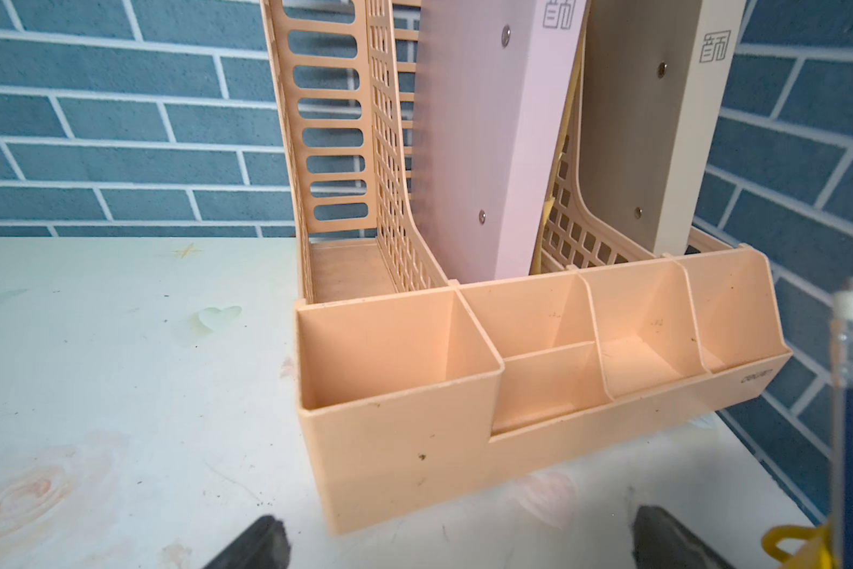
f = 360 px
Query: Figure out whether the organizer near column 403, row 431 lies left or right of the hand.
Result: left
Query: how far forward along the approach axis is the organizer near column 403, row 431 relative to the finger tips
Use centimetres.
Result: 5.3
